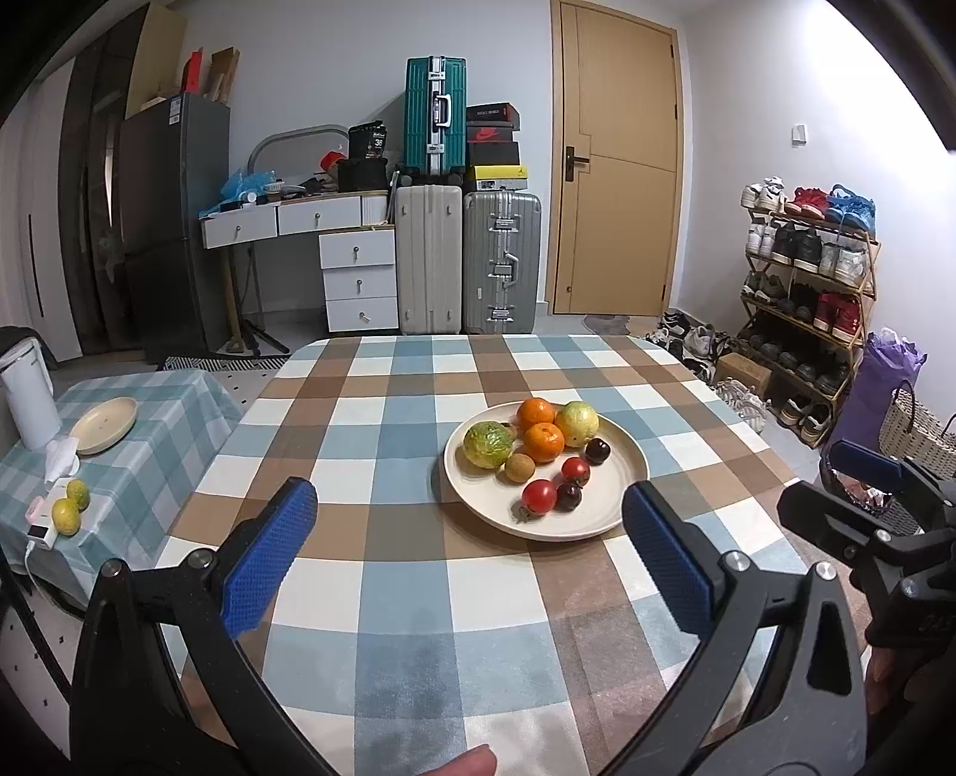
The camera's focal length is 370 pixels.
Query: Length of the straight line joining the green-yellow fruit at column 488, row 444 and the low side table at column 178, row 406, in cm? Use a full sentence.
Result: The real-world distance between the green-yellow fruit at column 488, row 444 and the low side table at column 178, row 406 is approximately 79.1cm.
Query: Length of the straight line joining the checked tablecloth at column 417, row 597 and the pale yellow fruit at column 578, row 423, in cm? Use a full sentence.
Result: The real-world distance between the checked tablecloth at column 417, row 597 and the pale yellow fruit at column 578, row 423 is approximately 26.0cm.
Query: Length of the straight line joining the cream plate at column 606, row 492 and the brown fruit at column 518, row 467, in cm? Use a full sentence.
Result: The real-world distance between the cream plate at column 606, row 492 and the brown fruit at column 518, row 467 is approximately 10.0cm.
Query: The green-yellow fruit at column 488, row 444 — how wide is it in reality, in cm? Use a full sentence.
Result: A gripper closing on the green-yellow fruit at column 488, row 444 needs an opening of about 5.3cm.
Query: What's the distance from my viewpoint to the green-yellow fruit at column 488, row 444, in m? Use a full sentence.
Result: Along the camera's viewing axis, the green-yellow fruit at column 488, row 444 is 0.375m out.
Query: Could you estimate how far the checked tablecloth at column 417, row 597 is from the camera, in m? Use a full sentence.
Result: The checked tablecloth at column 417, row 597 is at a depth of 0.254m.
